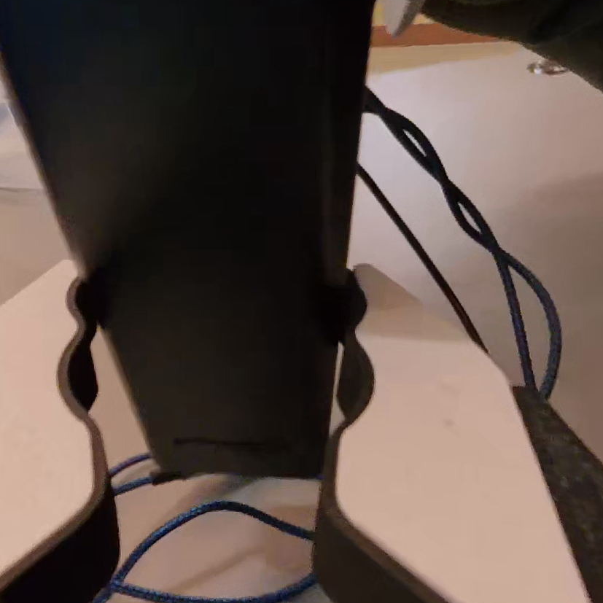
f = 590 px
- Assess if the surface at column 80, row 156 is at a larger distance from the camera than the surface at column 383, row 234. True or false?
- False.
- How far away from the viewer does the surface at column 201, row 545 sit (centimeters)?
- 21.7 cm.
- Let me know whether the surface at column 379, row 337 is farther from the camera than 20 cm. True or false?
- False.
